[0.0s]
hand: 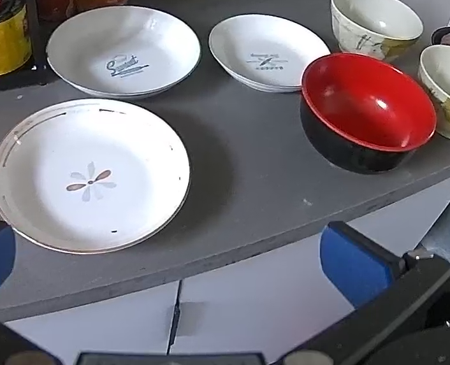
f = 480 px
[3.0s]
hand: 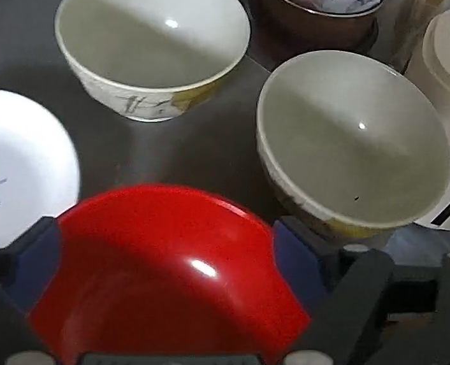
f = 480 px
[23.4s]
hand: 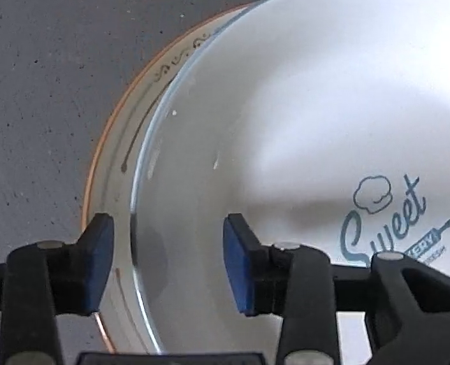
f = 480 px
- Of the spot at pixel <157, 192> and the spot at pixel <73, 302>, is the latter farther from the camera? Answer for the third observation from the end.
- no
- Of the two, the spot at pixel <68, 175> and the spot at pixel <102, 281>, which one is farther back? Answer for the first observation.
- the spot at pixel <68, 175>
